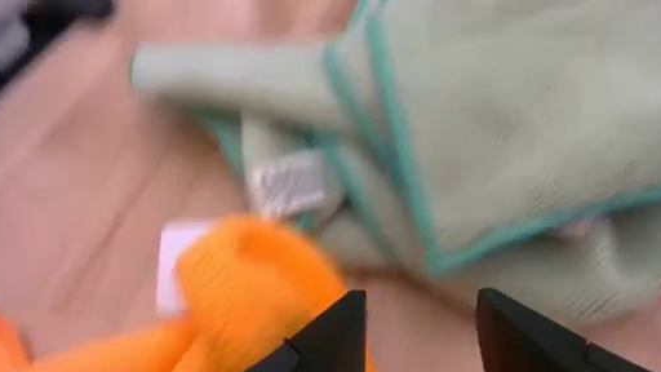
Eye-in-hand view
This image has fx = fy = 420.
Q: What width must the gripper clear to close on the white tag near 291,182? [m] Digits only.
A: 0.032
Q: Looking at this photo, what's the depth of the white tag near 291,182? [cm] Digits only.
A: 16.1
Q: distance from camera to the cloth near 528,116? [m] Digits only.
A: 0.138
